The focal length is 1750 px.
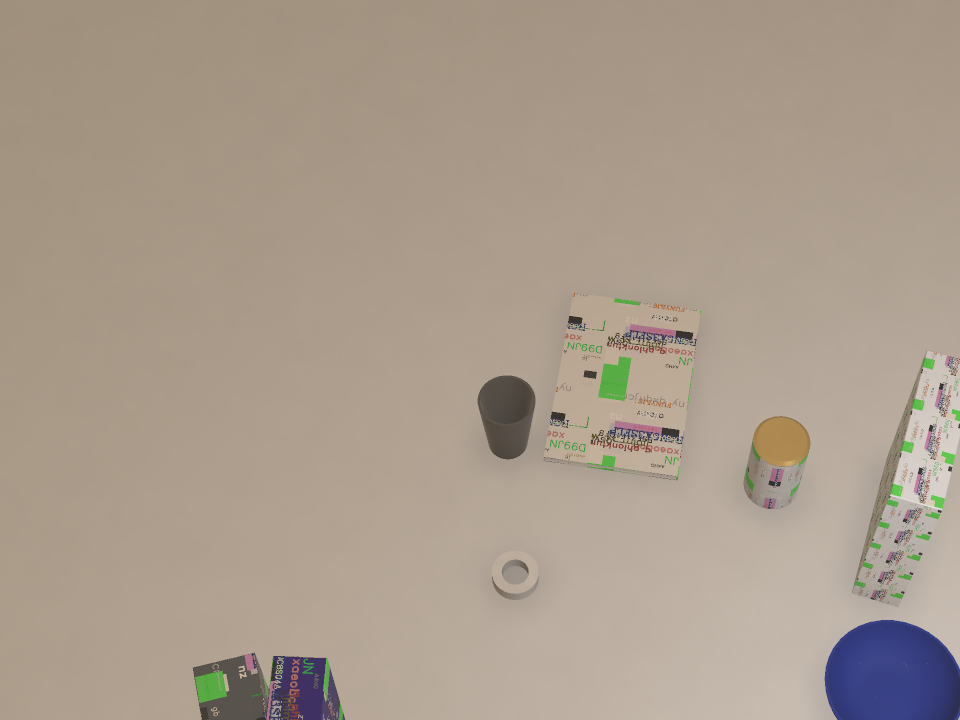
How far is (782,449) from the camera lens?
202.5 centimetres

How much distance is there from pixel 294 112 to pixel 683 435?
73.3cm

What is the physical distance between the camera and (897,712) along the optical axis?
1984 mm

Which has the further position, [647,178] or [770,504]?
[647,178]

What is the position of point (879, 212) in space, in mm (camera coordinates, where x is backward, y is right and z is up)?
(-2337, 533, 197)

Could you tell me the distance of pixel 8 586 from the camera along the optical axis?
82.68 inches

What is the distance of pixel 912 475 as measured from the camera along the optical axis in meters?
1.847

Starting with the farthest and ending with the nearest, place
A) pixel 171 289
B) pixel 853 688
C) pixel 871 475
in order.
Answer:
pixel 171 289
pixel 871 475
pixel 853 688

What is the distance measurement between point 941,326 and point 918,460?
435 millimetres

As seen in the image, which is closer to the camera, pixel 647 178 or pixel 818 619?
pixel 818 619

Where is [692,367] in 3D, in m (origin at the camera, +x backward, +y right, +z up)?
(-2.214, 0.269, -0.009)

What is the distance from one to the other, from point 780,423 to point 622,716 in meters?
0.384

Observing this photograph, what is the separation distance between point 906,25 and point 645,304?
61.3cm

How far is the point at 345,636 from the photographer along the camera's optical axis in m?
2.055

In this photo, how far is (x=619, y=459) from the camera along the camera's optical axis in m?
2.150

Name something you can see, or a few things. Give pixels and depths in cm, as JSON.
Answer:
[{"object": "book", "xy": [623, 386], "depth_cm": 220.2}, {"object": "cup", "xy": [507, 408], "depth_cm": 215.6}]

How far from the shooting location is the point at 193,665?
204.2cm

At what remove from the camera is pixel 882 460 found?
215.0 cm
